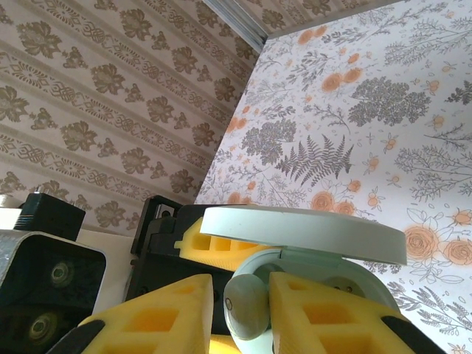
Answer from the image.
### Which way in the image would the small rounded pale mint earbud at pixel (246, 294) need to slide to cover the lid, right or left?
Right

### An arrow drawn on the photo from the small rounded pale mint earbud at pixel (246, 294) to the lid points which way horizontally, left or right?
Right

